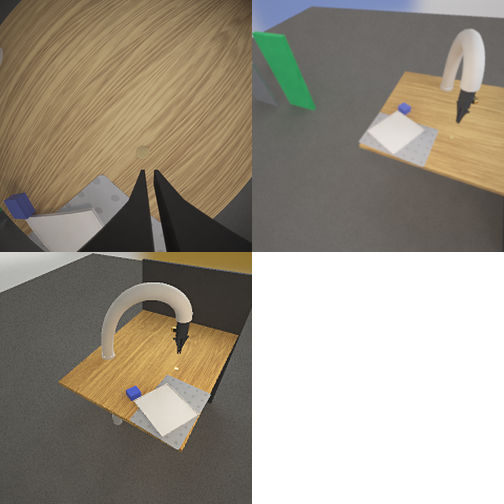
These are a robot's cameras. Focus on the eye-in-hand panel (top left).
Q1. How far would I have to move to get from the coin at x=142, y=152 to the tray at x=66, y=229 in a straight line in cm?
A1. 26.5

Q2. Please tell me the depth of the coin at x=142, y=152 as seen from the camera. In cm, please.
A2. 23.3

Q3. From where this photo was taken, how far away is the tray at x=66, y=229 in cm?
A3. 25.7

